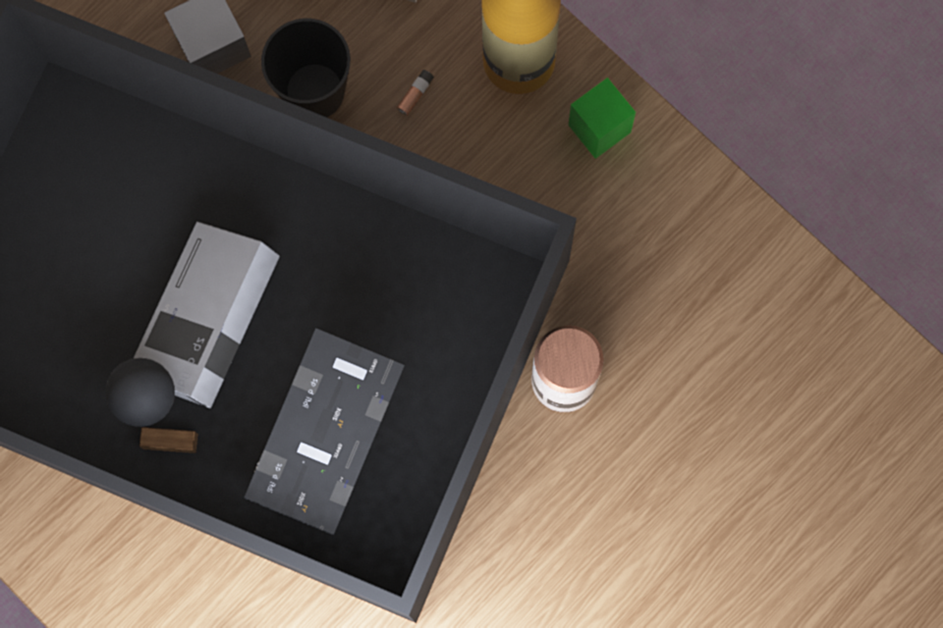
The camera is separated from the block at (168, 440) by 1.86 meters.
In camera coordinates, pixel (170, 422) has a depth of 1.88 meters.
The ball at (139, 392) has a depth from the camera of 1.78 meters.
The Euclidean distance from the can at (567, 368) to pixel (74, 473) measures 0.47 meters.
